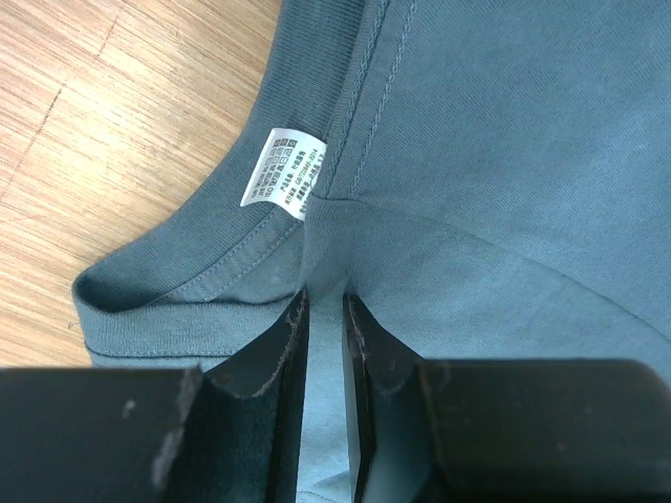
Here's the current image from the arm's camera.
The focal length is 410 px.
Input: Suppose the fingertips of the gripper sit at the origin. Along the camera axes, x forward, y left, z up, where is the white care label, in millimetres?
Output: (-21, 12, 45)
